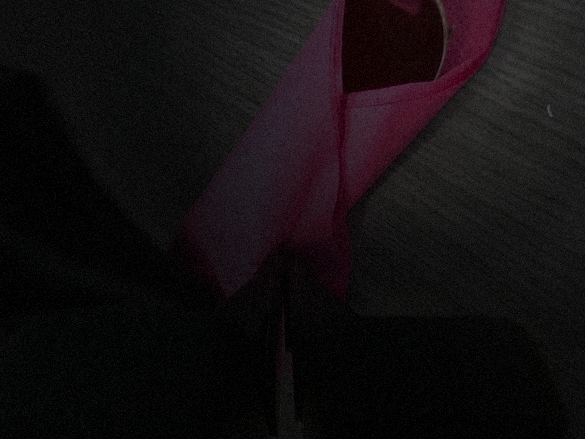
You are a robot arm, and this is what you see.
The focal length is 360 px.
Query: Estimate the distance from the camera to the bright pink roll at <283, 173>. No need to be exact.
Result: From where the picture was taken, the bright pink roll at <283, 173> is about 5 in away.
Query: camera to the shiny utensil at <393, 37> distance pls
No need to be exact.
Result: The shiny utensil at <393, 37> sits 4 in from the camera.
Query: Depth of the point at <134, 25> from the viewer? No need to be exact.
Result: From the look of it, the point at <134, 25> is 7 in from the camera.
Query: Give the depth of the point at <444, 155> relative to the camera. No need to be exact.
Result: Looking through the camera, the point at <444, 155> is about 4 in away.
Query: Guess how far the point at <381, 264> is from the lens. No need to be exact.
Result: The scene depth at the point at <381, 264> is 5 in.
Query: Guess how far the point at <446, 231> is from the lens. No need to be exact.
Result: The estimated depth of the point at <446, 231> from the camera is 5 in.
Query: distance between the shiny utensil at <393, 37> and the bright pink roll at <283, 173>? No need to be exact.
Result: Going straight from the shiny utensil at <393, 37> to the bright pink roll at <283, 173> covers 2 in.
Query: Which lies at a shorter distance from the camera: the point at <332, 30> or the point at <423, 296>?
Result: The nearer to the camera, of the point at <332, 30> and the point at <423, 296>, is the point at <332, 30>.
